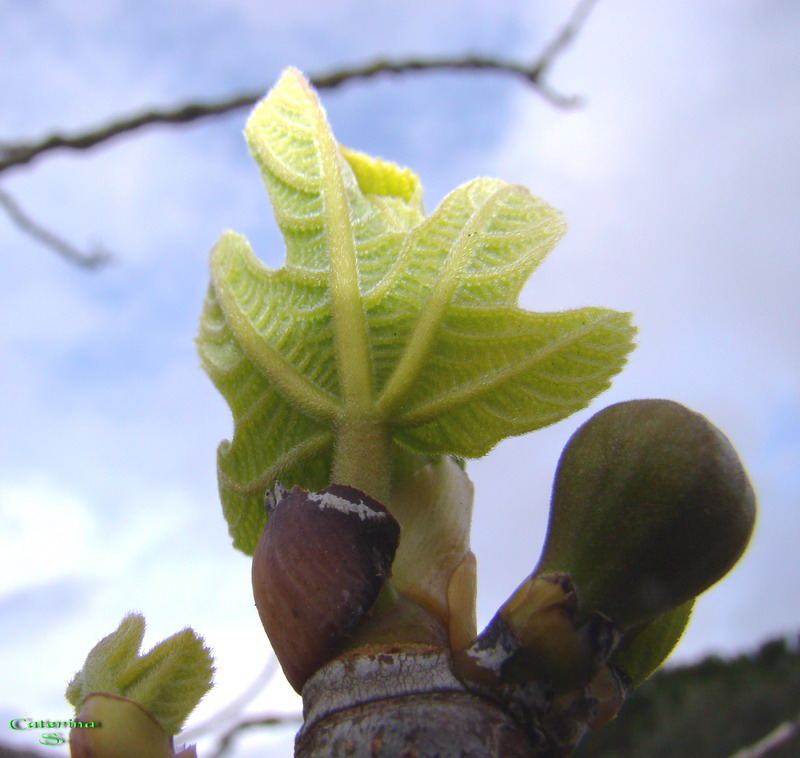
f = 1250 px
- Figure out whether the small emerging leaf at pixel column 381, row 321 or the unripe green fig at pixel column 647, row 510 is nearer the camera. Answer in a sentence.
- Between the small emerging leaf at pixel column 381, row 321 and the unripe green fig at pixel column 647, row 510, the nearer to the camera turns out to be the unripe green fig.
- Could you tell me the width of the small emerging leaf at pixel column 381, row 321? (Unit: m) Answer in a sentence.
- To fit around the small emerging leaf at pixel column 381, row 321, the fingers should spread 0.039 m.
- How much jaw opening does the purple-brown bud at pixel column 320, row 570 require? (Unit: m) Answer in a sentence.
- The purple-brown bud at pixel column 320, row 570 has a width of 0.010 m.
